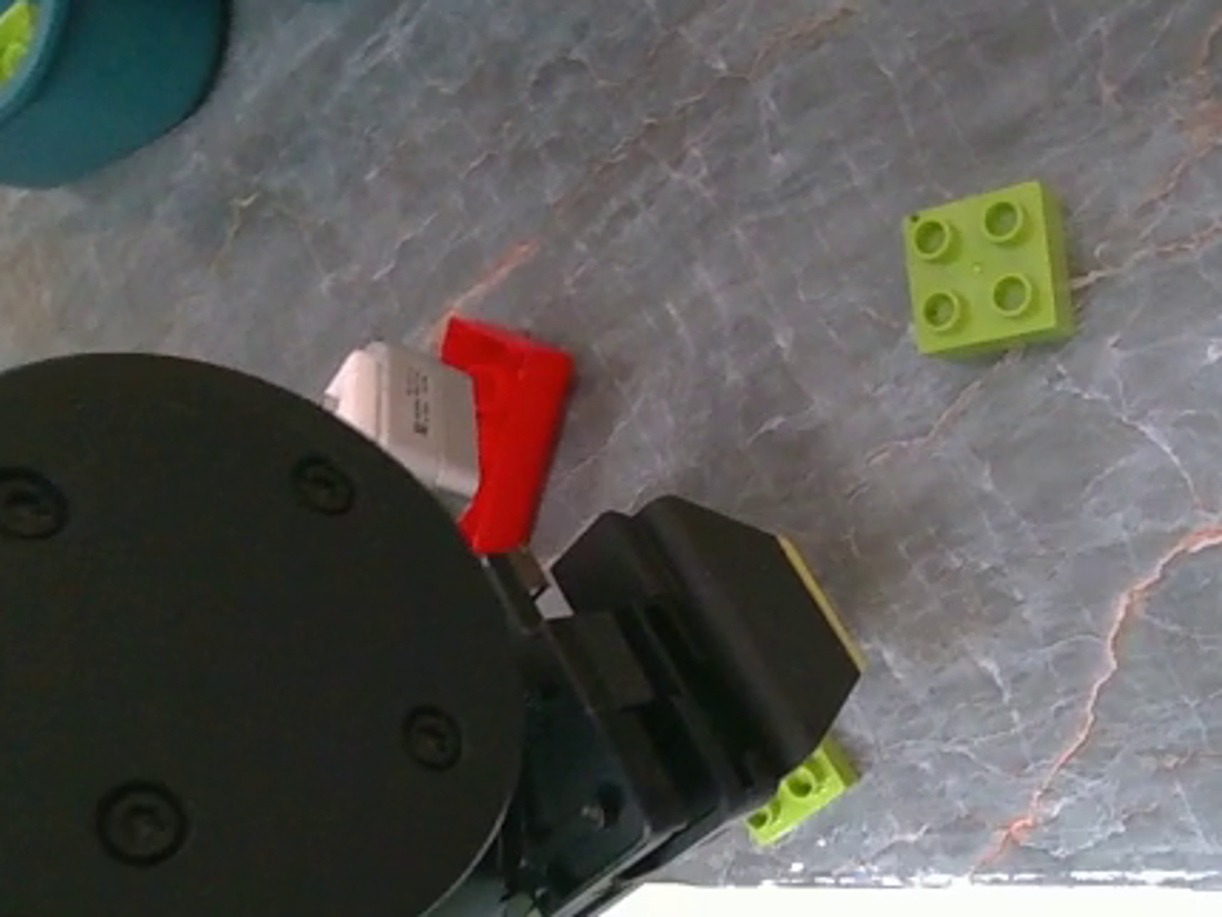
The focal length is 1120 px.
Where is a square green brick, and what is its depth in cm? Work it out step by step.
Location: (984, 254)
Edges: (908, 281), (1066, 260)
Span in the image = sqrt((1066 - 908)^2 + (281 - 260)^2) = 159 px
Real span ≈ 3.4 cm
Depth = focal length * real span / span in the image = 1120 * 3.4 / 159 = 23.9 cm
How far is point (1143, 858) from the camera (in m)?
0.26
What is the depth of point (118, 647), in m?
0.09
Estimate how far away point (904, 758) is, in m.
0.28
